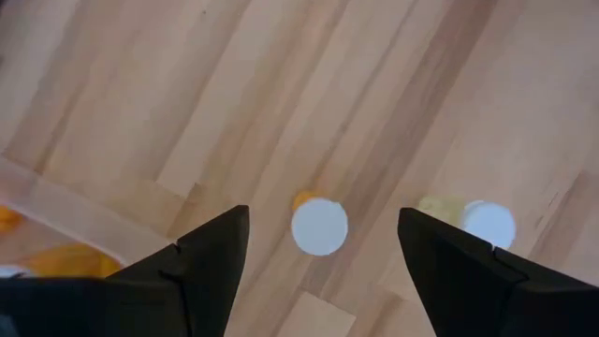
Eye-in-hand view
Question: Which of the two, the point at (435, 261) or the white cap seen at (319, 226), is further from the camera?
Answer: the white cap seen at (319, 226)

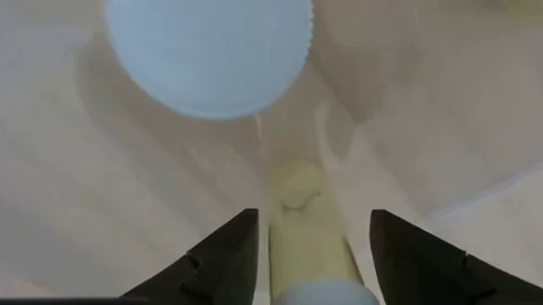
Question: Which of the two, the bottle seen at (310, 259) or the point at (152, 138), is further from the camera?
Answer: the point at (152, 138)

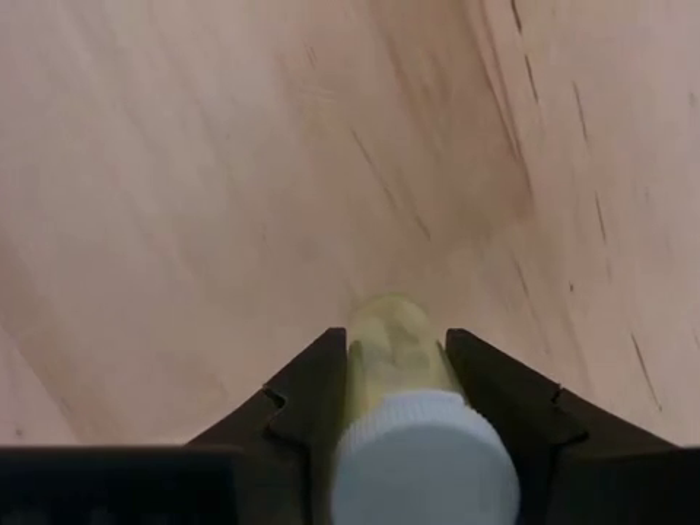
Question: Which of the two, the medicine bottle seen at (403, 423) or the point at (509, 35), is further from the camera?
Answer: the point at (509, 35)

